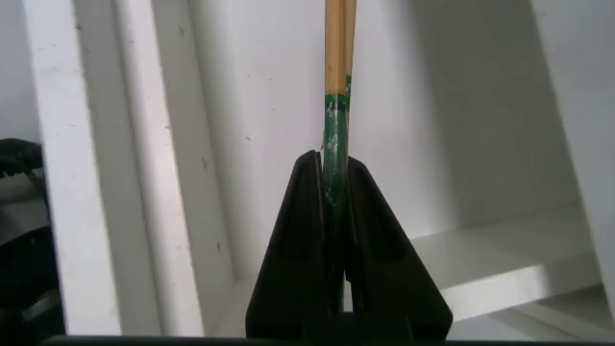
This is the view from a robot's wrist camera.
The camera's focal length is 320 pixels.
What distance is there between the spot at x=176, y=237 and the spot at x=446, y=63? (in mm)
Roughly 303 mm in a straight line.

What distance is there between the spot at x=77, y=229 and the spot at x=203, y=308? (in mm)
Roughly 76 mm in a straight line.

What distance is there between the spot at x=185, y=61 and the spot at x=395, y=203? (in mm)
Roughly 218 mm in a straight line.

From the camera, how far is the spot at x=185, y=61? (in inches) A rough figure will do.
Roughly 9 in.

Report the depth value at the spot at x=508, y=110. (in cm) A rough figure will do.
Around 32 cm.

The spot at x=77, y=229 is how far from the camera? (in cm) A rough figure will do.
It's 12 cm away.

